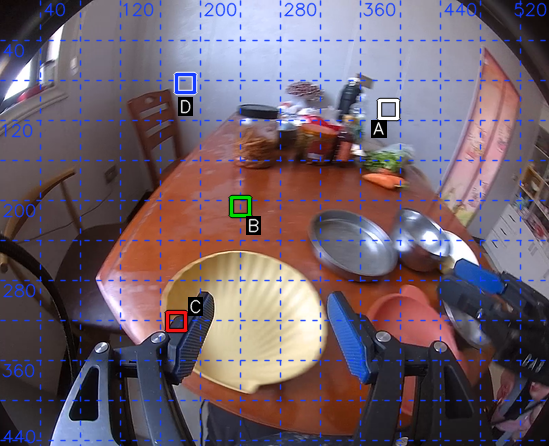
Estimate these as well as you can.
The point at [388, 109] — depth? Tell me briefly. 40.7 inches from the camera.
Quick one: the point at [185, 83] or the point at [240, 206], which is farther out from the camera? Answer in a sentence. The point at [185, 83] is deeper.
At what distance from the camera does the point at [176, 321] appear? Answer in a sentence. The depth is 3.4 inches.
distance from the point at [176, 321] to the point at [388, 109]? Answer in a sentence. The distance is about 60.1 inches.
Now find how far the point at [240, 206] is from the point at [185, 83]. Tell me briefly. Somewhere around 45.3 inches.
